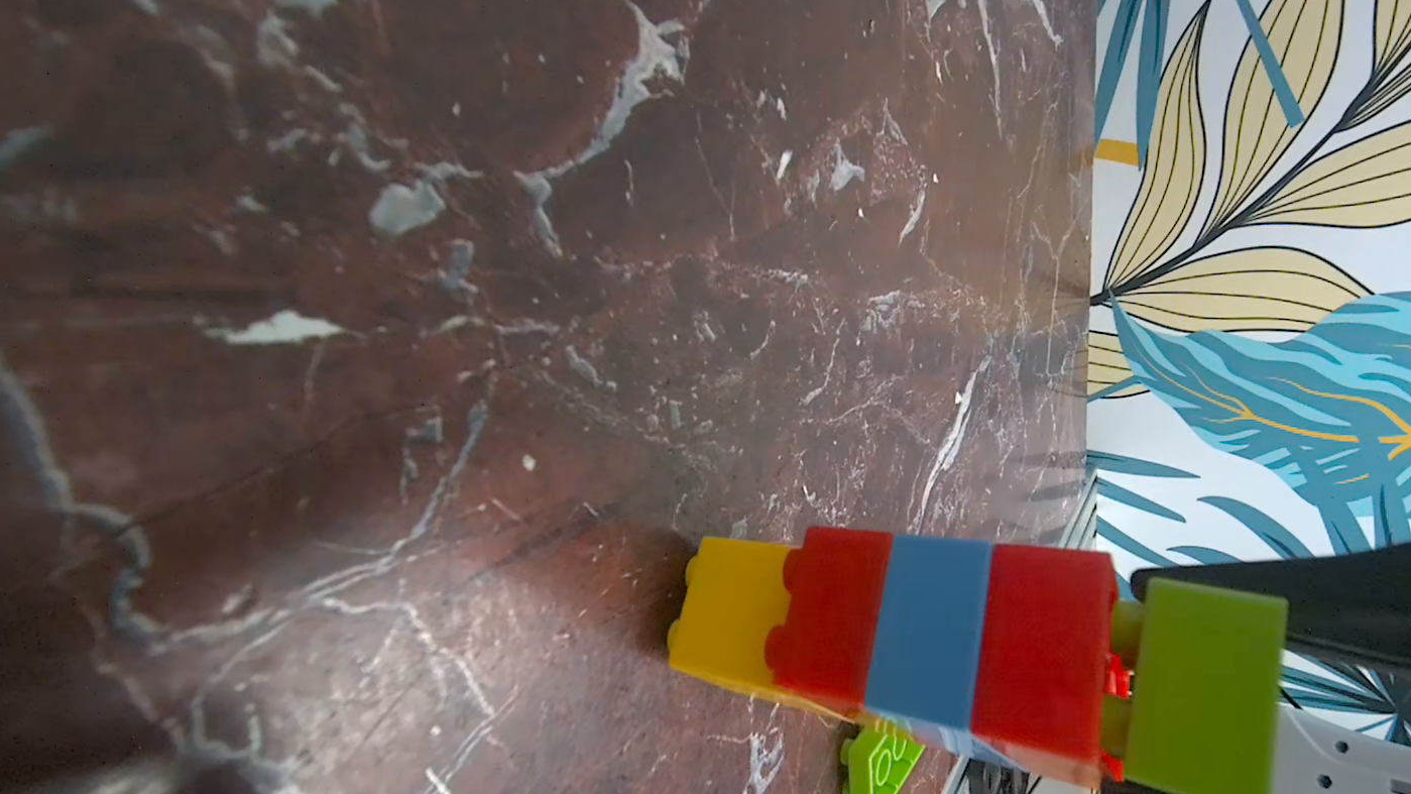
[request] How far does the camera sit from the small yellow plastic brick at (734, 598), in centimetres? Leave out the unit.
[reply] 15.9
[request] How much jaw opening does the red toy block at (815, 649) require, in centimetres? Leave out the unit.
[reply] 1.9
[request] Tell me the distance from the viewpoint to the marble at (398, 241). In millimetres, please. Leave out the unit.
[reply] 112
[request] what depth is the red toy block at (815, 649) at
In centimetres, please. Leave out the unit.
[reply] 13.8
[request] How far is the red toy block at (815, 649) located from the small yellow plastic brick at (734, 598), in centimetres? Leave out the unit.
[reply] 2.8
